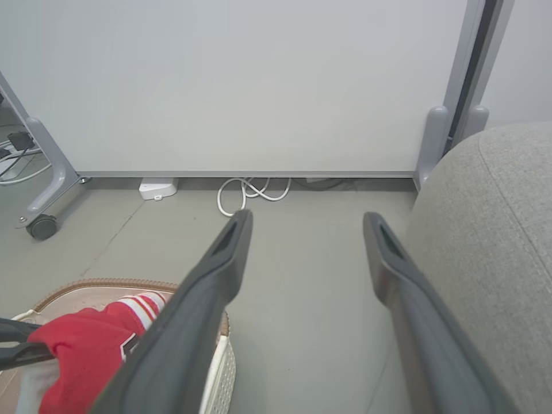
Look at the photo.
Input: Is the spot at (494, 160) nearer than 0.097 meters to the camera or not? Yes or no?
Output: no
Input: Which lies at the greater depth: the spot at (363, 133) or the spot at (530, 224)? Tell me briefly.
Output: Probably the spot at (363, 133).
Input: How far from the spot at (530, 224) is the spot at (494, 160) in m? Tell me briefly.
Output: 0.088 meters or so.
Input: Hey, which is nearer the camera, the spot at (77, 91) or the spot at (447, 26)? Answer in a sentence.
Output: The closer one is the spot at (447, 26).
